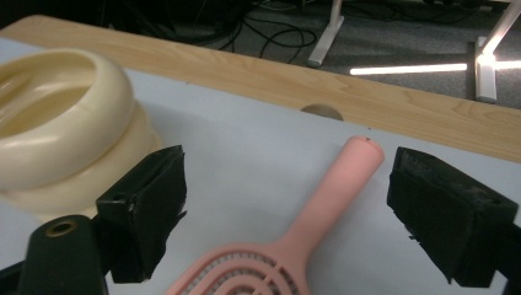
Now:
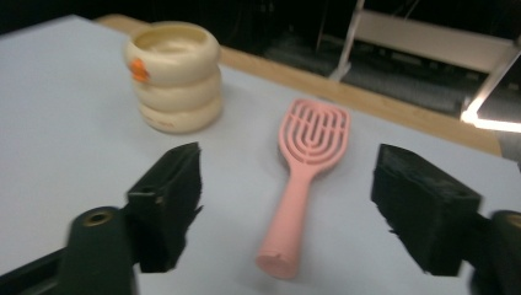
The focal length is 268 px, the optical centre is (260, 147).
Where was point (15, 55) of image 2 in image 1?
out of view
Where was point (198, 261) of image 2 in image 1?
out of view
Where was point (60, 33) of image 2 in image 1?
out of view
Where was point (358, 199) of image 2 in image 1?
out of view
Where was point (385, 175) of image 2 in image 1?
on the gripper
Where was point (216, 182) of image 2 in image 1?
out of view
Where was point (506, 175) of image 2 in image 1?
out of view
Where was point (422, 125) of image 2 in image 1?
[471, 132]
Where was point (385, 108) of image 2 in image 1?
[412, 109]
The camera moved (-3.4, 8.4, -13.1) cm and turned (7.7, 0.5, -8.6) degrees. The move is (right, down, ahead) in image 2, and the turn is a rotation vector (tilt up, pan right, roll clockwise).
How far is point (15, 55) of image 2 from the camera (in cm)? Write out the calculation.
Match in image 1: out of view, so can't triangulate
Estimated depth ≈ 43.1 cm
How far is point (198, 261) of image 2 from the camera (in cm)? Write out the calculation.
Match in image 1: out of view, so can't triangulate
Estimated depth ≈ 21.7 cm
